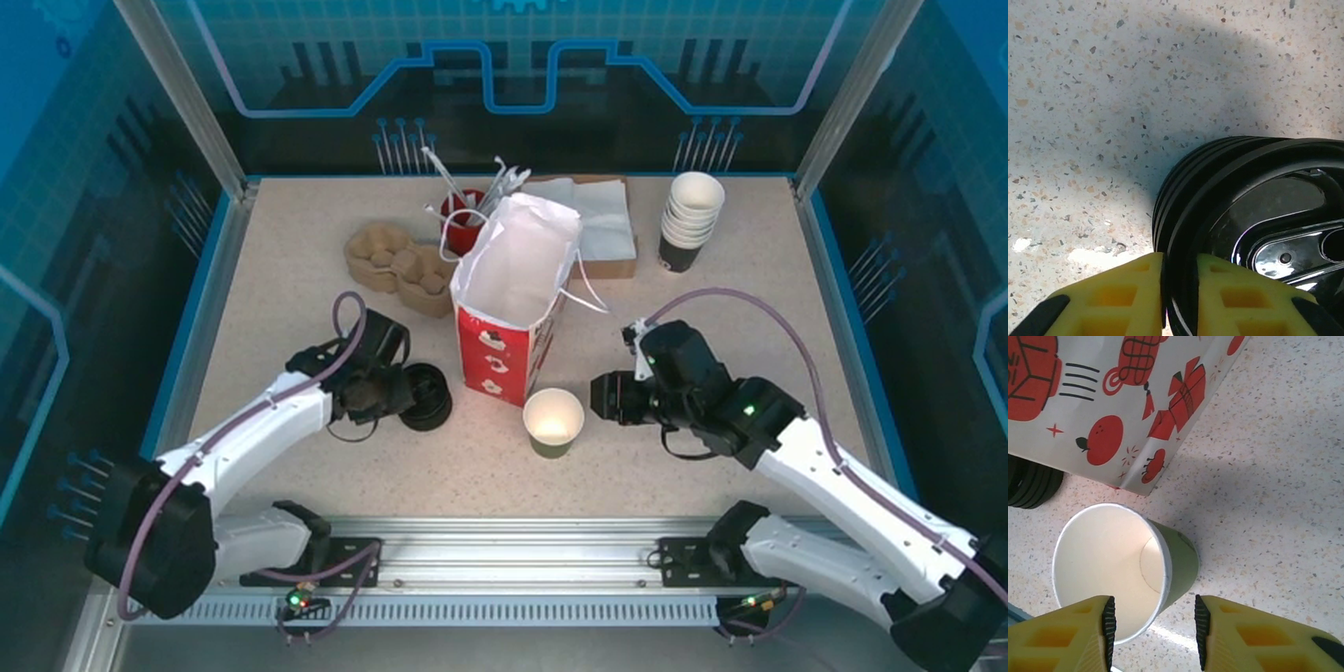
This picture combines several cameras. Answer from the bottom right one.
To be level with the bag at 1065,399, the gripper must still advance 3.6 inches.
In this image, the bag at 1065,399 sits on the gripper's left.
